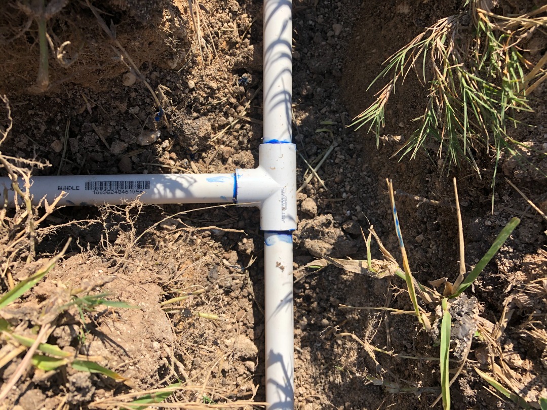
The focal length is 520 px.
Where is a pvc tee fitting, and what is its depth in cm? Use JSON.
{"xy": [272, 187], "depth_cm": 42.4}
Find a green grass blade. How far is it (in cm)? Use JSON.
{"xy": [488, 255], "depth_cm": 32.2}
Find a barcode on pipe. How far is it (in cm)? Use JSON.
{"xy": [117, 185], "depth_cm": 41.3}
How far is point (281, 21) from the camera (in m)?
0.43
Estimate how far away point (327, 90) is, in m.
0.47
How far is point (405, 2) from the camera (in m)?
0.41
